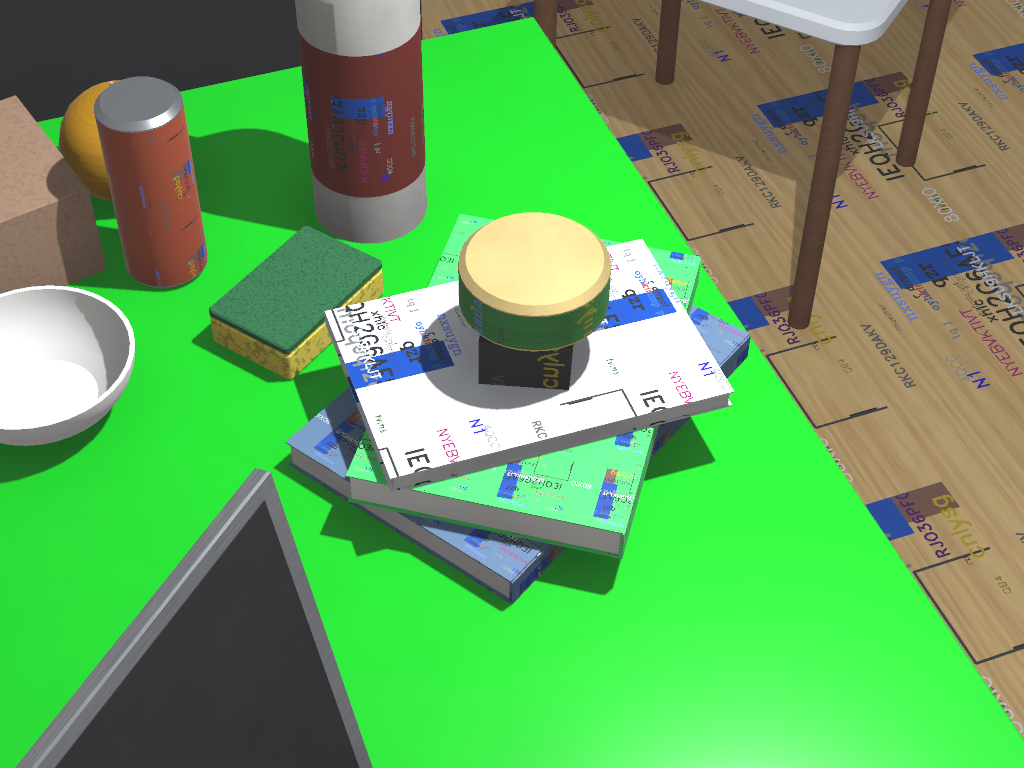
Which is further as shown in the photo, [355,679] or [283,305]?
[283,305]

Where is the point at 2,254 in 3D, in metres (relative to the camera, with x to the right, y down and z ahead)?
(-0.316, -0.080, 1.063)

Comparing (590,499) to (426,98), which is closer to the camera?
(590,499)

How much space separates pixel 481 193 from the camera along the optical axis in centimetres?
117.7

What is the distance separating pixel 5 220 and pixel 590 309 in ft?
1.23

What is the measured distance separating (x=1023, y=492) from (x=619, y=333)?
1.14 m

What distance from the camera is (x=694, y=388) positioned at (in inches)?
38.36

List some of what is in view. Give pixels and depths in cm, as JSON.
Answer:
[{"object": "can", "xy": [152, 180], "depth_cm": 104.0}, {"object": "bowl", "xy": [59, 362], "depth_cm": 105.5}]

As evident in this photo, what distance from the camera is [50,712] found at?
2.904ft

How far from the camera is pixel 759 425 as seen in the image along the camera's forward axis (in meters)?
1.03

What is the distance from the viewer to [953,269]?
7.434 ft

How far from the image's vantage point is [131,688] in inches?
25.90

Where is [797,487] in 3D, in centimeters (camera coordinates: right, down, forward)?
(16.6, 6.0, 99.5)

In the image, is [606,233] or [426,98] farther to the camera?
[426,98]

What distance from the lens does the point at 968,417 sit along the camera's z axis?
2081mm

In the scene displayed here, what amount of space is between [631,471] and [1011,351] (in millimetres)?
1341

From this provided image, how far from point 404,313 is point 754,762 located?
1.093 feet

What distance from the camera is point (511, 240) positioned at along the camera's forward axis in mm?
957
